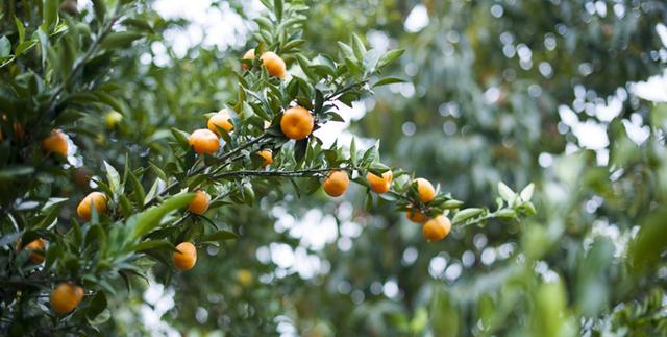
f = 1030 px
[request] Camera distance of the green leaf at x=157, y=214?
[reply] 115.9 cm
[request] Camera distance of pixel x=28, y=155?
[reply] 118.1 cm
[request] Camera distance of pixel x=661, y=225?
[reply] 78.6 cm
